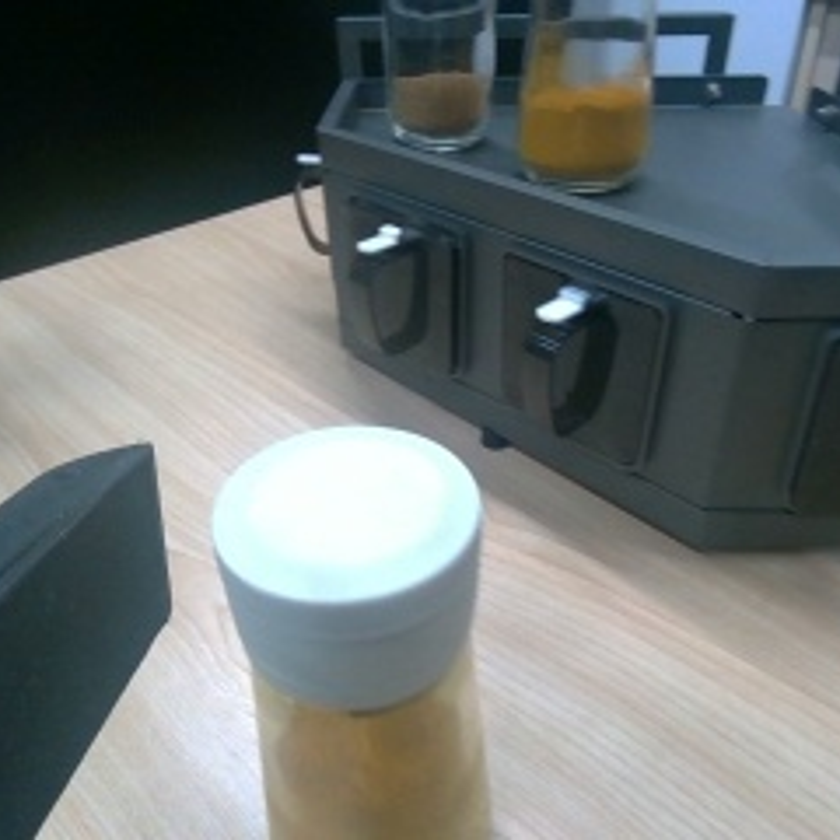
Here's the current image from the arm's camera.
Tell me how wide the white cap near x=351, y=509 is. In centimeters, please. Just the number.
5.1
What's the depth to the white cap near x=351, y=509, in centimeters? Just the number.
16.4
